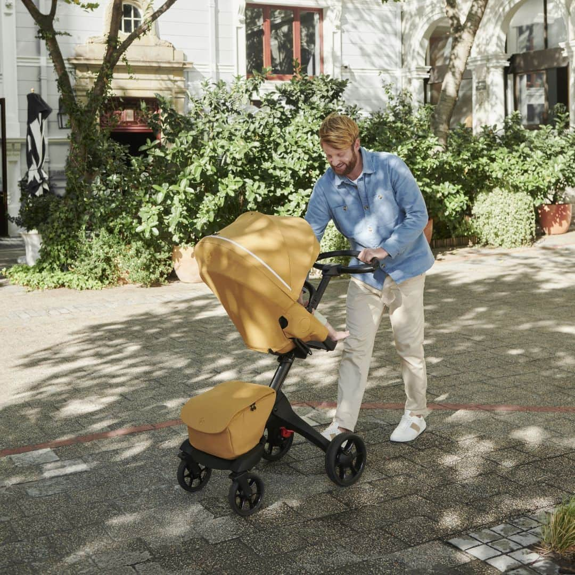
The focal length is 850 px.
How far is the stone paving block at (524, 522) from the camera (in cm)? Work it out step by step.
Opposite edges: (514, 526), (538, 519)
Real size ≈ 11.0 cm
Size in pixels = √((538 − 514)² + (526 − 519)²) = 25 px
Depth = focal length × real size / size in pixels = 850 × 11.0 / 25 = 374.0 cm
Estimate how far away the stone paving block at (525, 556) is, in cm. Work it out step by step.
Opposite edges: (510, 553), (541, 558)
Real size ≈ 13.2 cm
Size in pixels = √((541 − 510)² + (558 − 553)²) = 31 px
Depth = focal length × real size / size in pixels = 850 × 13.2 / 31 = 361.9 cm
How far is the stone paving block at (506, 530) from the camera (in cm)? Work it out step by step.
Opposite edges: (490, 528), (522, 531)
Real size ≈ 14.1 cm
Size in pixels = √((522 − 490)² + (531 − 528)²) = 32 px
Depth = focal length × real size / size in pixels = 850 × 14.1 / 32 = 374.5 cm
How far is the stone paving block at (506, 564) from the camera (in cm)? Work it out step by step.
Opposite edges: (486, 560), (521, 564)
Real size ≈ 14.2 cm
Size in pixels = √((521 − 486)² + (564 − 560)²) = 35 px
Depth = focal length × real size / size in pixels = 850 × 14.2 / 35 = 344.9 cm
